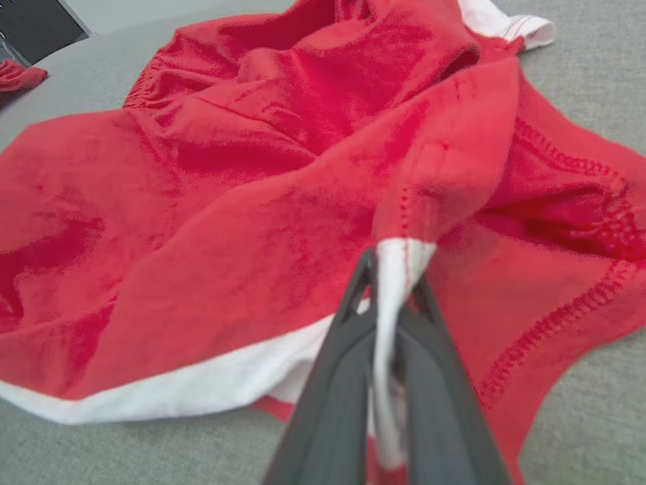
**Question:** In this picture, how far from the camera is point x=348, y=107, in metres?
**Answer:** Approx. 0.168 m

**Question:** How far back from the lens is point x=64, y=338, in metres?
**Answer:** Approx. 0.151 m

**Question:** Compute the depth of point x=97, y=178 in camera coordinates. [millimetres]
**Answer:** Approx. 172 mm

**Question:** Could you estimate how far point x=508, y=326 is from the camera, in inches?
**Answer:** Approx. 4.3 in

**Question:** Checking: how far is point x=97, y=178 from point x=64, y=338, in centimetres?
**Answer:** Approx. 6.1 cm

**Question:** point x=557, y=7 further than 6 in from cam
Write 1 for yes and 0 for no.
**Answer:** 1

